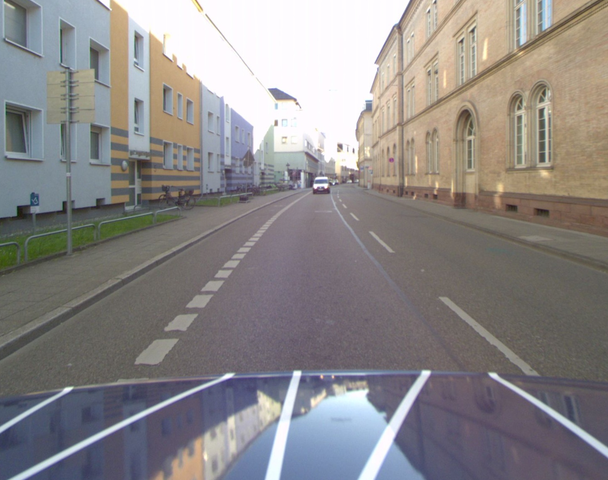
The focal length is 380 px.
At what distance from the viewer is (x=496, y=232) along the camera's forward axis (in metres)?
11.6

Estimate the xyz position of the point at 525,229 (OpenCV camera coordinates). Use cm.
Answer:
(680, -39, 1189)

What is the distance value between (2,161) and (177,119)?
11387 mm

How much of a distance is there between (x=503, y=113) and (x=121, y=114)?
568 inches

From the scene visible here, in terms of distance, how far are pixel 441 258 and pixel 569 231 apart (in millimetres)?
5108

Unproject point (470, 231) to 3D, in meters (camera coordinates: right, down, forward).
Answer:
(5.37, -0.34, 12.48)

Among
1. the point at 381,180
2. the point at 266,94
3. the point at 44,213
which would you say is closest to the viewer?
the point at 44,213

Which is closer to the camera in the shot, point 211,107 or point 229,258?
point 229,258

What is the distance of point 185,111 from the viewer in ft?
66.7

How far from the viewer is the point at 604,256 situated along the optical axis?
26.1 feet

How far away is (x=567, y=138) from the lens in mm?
10543

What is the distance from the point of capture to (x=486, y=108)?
15.4 meters

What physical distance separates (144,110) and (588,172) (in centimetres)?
1576

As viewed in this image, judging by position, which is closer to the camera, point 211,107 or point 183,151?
point 183,151

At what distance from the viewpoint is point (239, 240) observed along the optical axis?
34.3 feet

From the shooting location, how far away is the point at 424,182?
2517 cm

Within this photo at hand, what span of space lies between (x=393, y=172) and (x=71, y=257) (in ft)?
97.7

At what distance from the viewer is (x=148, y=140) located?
16.1 m

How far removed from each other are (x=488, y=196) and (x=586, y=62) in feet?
21.9

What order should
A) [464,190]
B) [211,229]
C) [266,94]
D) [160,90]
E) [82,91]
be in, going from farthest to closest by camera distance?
[266,94] → [464,190] → [160,90] → [211,229] → [82,91]

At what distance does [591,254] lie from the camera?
830 cm

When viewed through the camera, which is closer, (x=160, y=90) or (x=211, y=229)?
(x=211, y=229)

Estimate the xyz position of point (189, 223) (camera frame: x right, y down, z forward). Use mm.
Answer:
(-4010, -634, 13300)
